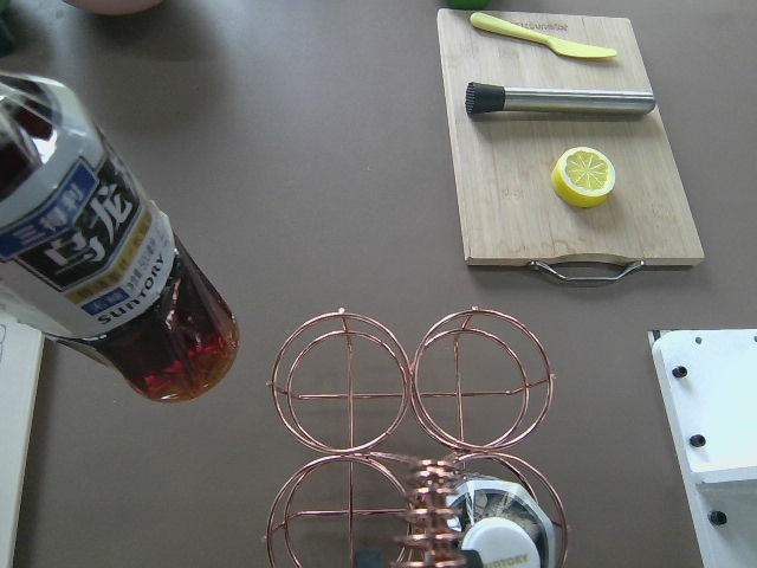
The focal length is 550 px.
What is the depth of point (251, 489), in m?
0.432
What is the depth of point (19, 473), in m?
0.415
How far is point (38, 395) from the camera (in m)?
0.444
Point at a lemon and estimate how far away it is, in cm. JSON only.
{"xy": [584, 172], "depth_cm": 54.8}
